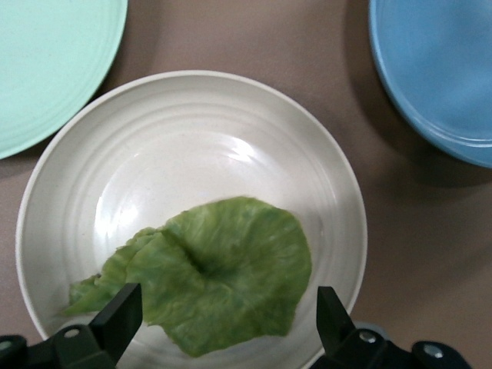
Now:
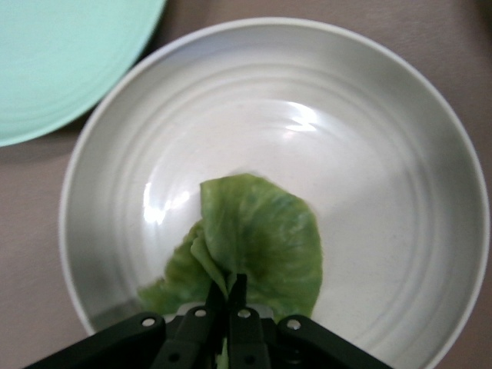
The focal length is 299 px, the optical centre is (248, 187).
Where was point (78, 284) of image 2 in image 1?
[30, 285]
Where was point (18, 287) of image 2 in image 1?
out of view
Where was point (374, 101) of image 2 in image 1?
[287, 136]
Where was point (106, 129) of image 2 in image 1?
[65, 150]
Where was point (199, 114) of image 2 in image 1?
[147, 140]
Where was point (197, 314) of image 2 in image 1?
on the gripper
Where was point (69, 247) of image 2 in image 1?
[24, 253]
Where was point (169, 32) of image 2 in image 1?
[124, 72]
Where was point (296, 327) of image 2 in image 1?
on the gripper
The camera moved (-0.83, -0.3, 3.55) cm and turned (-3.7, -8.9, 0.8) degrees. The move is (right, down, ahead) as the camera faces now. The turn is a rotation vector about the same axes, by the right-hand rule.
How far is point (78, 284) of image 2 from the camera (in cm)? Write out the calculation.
Same point in image 1: (30, 285)
Lens distortion: small
Corrected for the turn = (30, 285) rotated by (3.7, 8.9, -0.8) degrees = (98, 259)
Shift in y = 259 - 284 = -25 px
Pixels from centre = 259 - 187 = 72 px
Depth = (focal length * move down - pixels from centre * move ahead) / shift = (299 * (-0.3) - 72 * 3.55) / (-25) = (-89.7 - 255.6) / (-25) = -345.3 / (-25) = 13.8 cm
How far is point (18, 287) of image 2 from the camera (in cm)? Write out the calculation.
Same point in image 1: out of view, so can't triangulate
Estimated depth ≈ 17.0 cm
